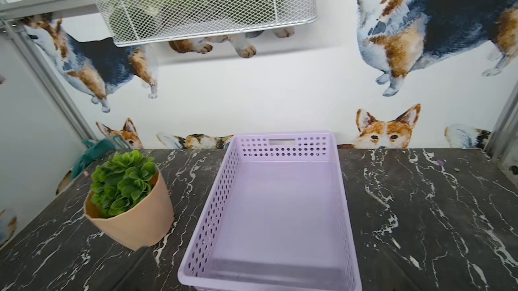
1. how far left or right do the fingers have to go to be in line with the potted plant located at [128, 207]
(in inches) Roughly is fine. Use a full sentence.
The arm's lateral step to align the jaws with the potted plant located at [128, 207] is 10 inches to the left.
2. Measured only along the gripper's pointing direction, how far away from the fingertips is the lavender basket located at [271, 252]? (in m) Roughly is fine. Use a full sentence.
For the fingertips to be even with the lavender basket located at [271, 252], the arm must advance 0.21 meters.
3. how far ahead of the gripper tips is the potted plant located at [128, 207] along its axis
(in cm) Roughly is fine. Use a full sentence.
Projected onto the approach axis, the distance from the fingertips to the potted plant located at [128, 207] comes to 24 centimeters.
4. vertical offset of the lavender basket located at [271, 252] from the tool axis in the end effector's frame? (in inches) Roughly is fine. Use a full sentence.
The TCP, moving up or down in gripper coordinates to center on the lavender basket located at [271, 252], needs to go 11 inches down.
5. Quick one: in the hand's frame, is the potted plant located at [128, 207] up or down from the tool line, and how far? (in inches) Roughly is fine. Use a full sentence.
The up/down move of the end effector in its own frame that lines it up with the potted plant located at [128, 207] is 8 inches down.
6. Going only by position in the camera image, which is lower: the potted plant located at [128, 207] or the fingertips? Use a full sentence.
The fingertips are lower in the camera image.
